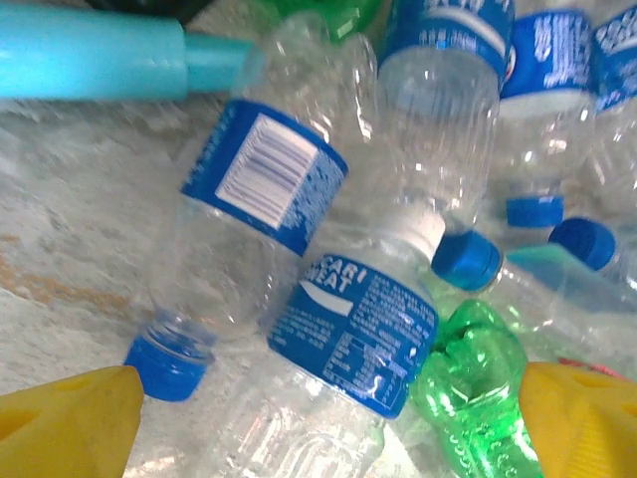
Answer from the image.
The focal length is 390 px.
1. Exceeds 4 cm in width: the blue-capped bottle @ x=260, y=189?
yes
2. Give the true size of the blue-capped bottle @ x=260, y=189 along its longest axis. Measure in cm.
14.8
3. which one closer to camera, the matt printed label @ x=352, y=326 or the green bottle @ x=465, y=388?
matt printed label
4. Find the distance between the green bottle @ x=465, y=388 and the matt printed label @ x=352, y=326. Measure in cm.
6.7
